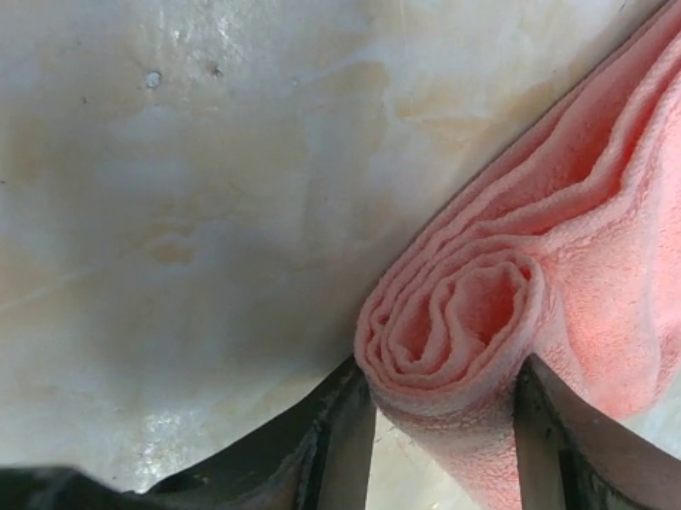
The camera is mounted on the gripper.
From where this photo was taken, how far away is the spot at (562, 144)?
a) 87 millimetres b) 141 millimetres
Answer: b
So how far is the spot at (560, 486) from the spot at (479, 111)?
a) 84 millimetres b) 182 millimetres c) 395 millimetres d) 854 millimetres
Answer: a
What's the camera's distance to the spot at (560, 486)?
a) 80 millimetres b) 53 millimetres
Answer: a
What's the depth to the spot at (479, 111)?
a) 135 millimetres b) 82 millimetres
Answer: a
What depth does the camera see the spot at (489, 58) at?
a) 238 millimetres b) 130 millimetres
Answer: b
